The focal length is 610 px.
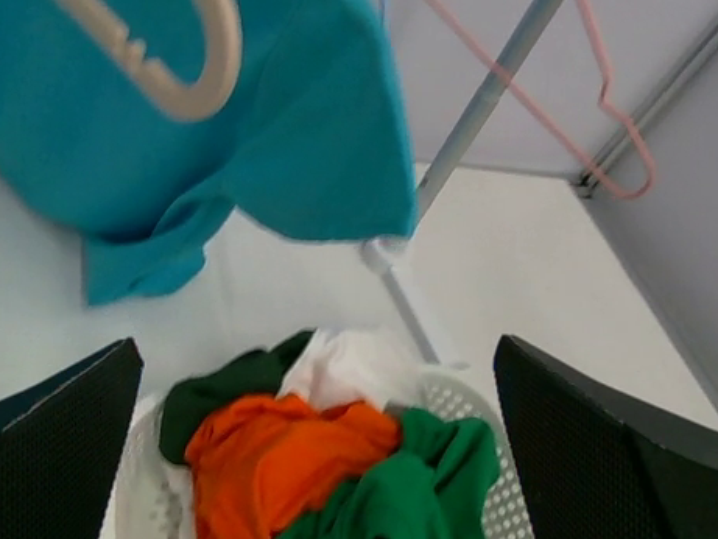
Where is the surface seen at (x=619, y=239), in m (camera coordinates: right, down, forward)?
(0.441, -0.051, 1.060)

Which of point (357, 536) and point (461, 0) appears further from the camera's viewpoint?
point (461, 0)

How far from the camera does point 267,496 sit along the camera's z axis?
0.38m

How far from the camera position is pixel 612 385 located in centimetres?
77.5

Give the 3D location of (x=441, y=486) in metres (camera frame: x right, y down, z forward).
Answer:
(0.056, 0.150, 0.420)

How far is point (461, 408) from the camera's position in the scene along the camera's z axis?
571mm

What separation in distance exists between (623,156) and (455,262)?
18.31 inches

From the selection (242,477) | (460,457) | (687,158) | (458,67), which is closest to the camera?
(242,477)

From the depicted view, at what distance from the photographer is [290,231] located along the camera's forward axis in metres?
0.38

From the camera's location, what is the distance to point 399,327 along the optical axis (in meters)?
0.69

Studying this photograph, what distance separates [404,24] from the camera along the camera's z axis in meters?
0.75

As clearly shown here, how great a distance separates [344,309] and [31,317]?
0.32 meters

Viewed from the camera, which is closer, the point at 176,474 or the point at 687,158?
the point at 176,474

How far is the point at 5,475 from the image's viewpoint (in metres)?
0.08

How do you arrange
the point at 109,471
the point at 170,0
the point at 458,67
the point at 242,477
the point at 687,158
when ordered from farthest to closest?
the point at 687,158 > the point at 458,67 > the point at 242,477 > the point at 170,0 > the point at 109,471

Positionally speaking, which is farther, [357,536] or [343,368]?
[343,368]

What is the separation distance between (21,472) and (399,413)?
42.0 cm

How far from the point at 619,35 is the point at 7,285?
2.768 feet

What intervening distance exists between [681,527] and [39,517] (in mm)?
93

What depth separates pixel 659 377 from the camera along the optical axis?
32.34 inches

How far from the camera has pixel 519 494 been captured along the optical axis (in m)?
0.54

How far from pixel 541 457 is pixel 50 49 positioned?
1.477 ft

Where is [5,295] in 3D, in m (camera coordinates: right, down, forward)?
(-0.321, 0.023, 0.530)
